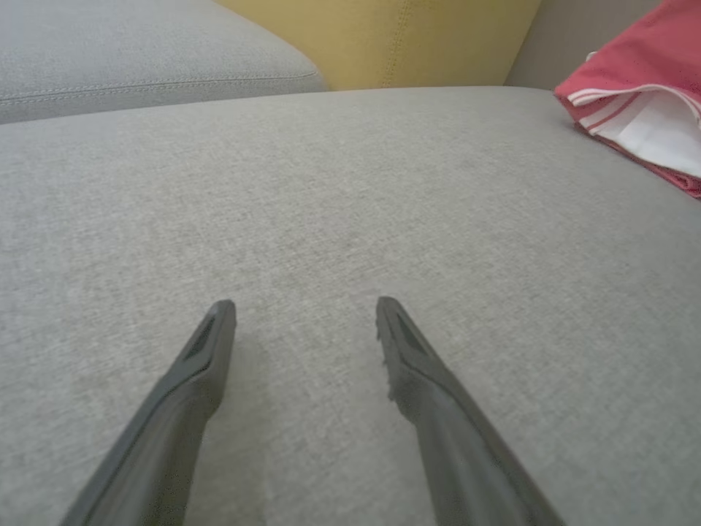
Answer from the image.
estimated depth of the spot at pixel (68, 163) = 16.0 cm
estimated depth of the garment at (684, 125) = 28.5 cm
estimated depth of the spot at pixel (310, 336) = 11.4 cm
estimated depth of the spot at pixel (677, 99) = 28.6 cm
